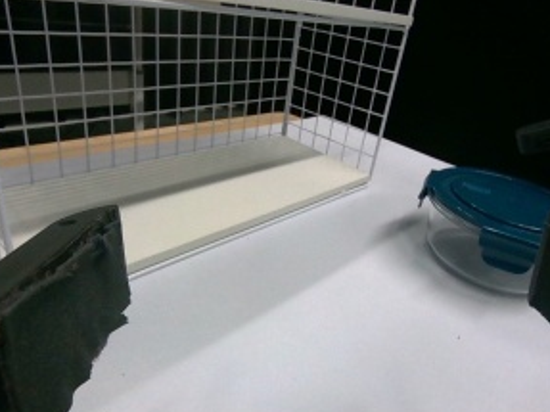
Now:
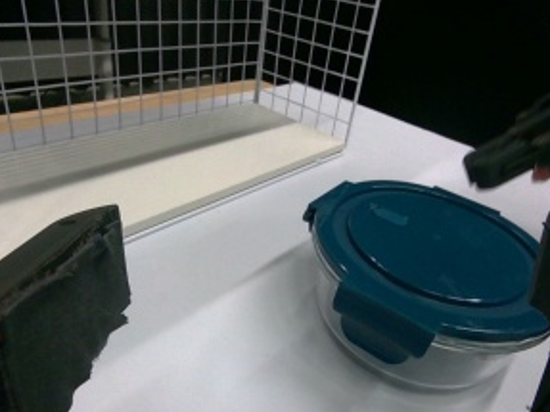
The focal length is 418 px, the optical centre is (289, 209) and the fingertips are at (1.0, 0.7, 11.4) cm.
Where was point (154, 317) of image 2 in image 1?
[189, 337]
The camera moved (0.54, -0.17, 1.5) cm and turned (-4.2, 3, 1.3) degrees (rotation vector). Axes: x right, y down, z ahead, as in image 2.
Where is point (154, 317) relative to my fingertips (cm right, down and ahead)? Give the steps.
Match in image 1: (189, 337)
Lens distortion: small
Without the rotation = (189, 337) rotated by (4.2, -3, -1.3) degrees = (170, 308)
Disparity in x = 170 - 154 = 16 px
Pixels from centre = 170 - 289 = -119 px
Depth = (focal length * move right - pixels from centre * move ahead) / disparity = (418 * 0.54 - (-119) * 1.5) / 16 = (225.72 - (-178.5)) / 16 = 404.22 / 16 = 25.3 cm
Right of the camera = (x - centre x) * depth / focal length = (154 - 289) * 25.3 / 418 = -8.2 cm
Down from the camera = (y - centre y) * depth / focal length = (317 - 209) * 25.3 / 418 = 6.5 cm
From the fingertips = (right, down, depth) - fingertips = (-8.2, 6.5, 25.3) - (1.0, 0.7, 11.4) = (-9.2, 5.8, 13.9) cm
Between the fingers? no
